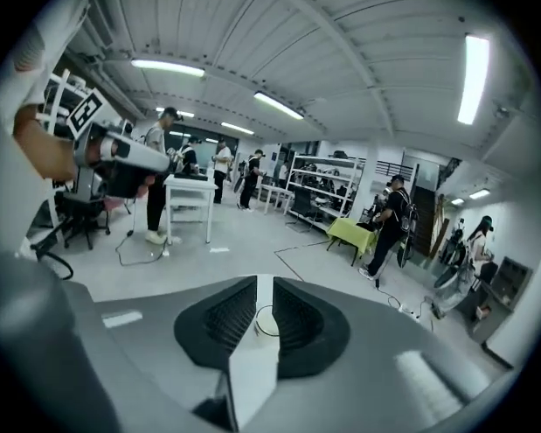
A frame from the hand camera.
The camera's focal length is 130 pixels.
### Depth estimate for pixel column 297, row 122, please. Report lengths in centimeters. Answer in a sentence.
Seen from the camera, pixel column 297, row 122 lies at a depth of 375.4 centimeters.

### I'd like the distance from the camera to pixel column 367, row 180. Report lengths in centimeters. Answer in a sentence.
The estimated depth of pixel column 367, row 180 from the camera is 266.1 centimeters.

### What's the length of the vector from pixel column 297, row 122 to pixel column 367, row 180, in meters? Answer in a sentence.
The estimated distance from pixel column 367, row 180 to pixel column 297, row 122 is 2.866 meters.

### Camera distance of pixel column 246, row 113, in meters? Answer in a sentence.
The depth of pixel column 246, row 113 is 3.881 meters.

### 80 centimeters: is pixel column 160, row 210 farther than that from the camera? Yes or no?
yes

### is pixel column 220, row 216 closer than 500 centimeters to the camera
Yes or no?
yes

